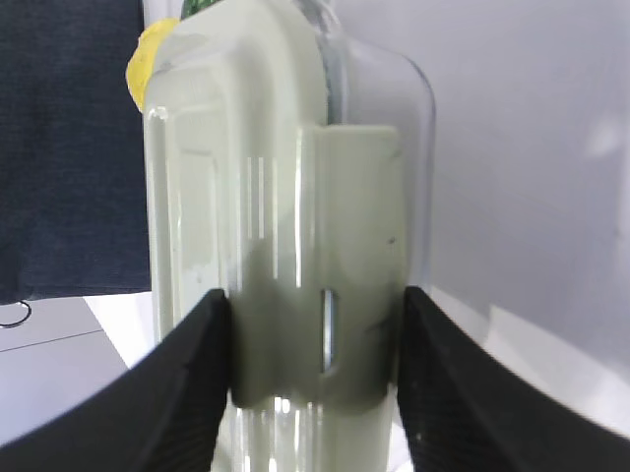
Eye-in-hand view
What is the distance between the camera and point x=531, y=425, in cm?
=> 6.6 centimeters
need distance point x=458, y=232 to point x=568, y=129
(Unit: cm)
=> 4.3 centimeters
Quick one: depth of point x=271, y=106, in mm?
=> 97 millimeters
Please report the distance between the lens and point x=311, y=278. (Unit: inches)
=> 3.7 inches
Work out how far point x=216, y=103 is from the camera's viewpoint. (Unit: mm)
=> 110 millimeters
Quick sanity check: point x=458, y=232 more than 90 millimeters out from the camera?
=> yep
